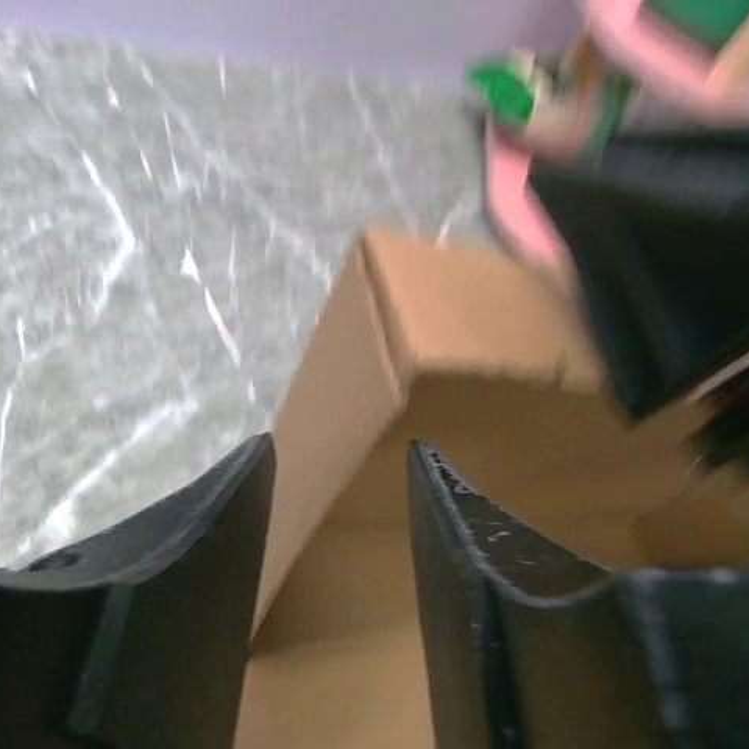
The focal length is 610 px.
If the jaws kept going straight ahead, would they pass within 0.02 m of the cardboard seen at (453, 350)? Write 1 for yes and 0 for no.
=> 0
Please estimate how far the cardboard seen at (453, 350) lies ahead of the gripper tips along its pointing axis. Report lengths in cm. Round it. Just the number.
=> 2
